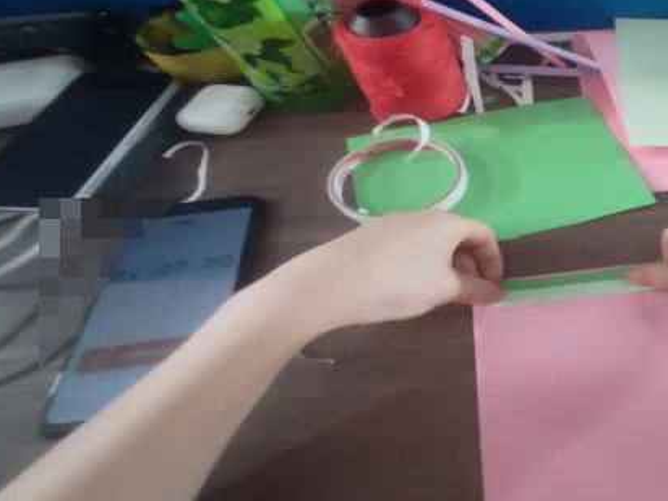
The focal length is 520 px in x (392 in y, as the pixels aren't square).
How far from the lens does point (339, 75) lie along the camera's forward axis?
384mm

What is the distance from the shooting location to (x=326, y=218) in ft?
1.18

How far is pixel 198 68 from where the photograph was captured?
42.6 centimetres

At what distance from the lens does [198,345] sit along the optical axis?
227mm

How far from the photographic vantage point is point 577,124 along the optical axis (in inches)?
12.42

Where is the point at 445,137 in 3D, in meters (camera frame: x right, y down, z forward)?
(0.068, -0.102, 0.357)

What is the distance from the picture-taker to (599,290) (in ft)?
0.84

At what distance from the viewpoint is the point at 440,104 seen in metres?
0.35

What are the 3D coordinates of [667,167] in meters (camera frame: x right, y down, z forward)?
(0.193, -0.065, 0.271)

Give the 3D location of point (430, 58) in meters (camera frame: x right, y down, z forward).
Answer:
(0.051, -0.157, 0.316)

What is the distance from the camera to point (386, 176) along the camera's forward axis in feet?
1.16

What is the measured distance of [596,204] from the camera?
283 millimetres

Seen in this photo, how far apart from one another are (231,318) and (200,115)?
0.809 feet
